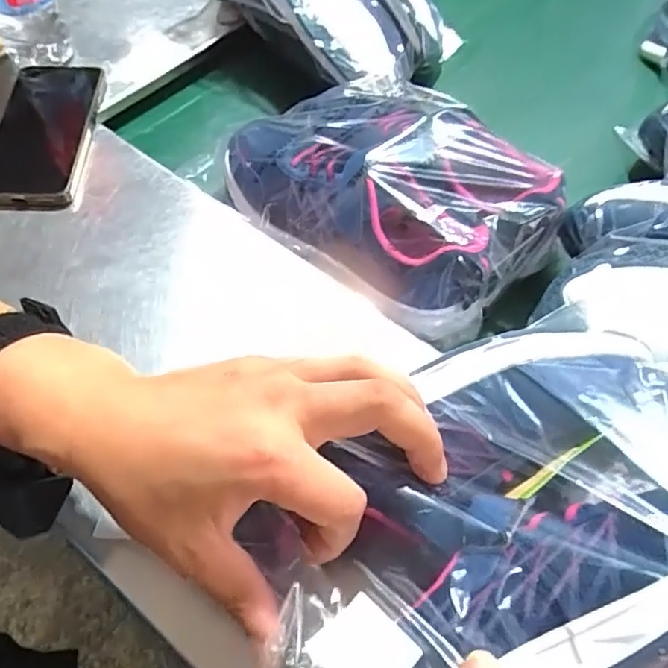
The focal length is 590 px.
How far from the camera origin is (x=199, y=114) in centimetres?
59.1

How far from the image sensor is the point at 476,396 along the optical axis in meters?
0.293

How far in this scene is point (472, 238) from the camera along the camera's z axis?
0.393 m

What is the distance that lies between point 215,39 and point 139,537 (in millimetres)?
533

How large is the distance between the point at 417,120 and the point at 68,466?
34.1 cm

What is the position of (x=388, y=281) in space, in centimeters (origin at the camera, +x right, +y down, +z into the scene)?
(3.9, -3.8, 41.8)

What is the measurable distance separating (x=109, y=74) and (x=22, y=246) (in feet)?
0.708

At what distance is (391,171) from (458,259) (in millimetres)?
84

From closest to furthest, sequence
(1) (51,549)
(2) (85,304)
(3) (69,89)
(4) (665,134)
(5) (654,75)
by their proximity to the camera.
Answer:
(2) (85,304) → (4) (665,134) → (3) (69,89) → (5) (654,75) → (1) (51,549)

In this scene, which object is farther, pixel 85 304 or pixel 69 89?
pixel 69 89

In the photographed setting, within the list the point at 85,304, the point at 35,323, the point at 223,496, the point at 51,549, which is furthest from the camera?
the point at 51,549

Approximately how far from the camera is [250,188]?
47.0cm

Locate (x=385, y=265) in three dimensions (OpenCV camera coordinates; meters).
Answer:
(0.037, -0.048, 0.414)

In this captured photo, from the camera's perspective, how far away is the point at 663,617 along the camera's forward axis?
20.9 centimetres

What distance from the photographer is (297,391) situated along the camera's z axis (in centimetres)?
25.0

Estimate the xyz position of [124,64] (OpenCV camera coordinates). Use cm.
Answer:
(-20.2, -26.0, 56.4)

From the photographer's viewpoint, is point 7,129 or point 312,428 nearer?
point 312,428

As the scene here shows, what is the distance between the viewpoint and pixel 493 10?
27.55 inches

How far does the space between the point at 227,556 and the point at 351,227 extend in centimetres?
24.8

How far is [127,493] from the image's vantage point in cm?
23.9

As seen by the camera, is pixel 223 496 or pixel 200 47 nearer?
pixel 223 496

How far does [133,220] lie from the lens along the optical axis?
1.526ft
